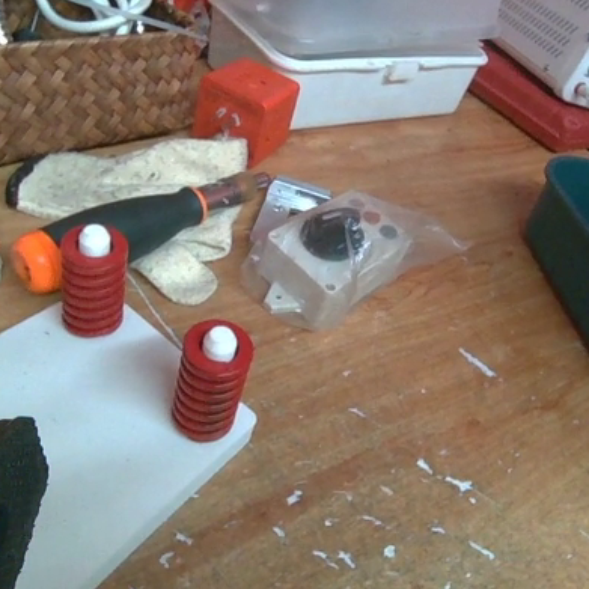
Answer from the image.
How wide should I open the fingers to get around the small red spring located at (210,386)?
1.1 inches wide.
